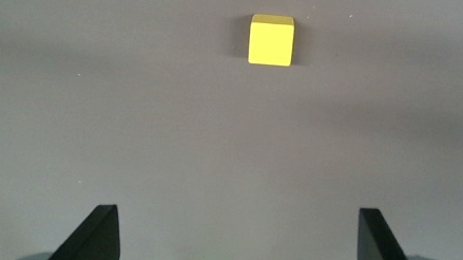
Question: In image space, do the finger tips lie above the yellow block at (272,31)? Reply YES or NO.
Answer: NO.

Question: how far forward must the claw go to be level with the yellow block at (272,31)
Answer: 31.0 cm from the fingertips.

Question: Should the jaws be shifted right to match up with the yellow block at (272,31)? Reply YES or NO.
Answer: YES

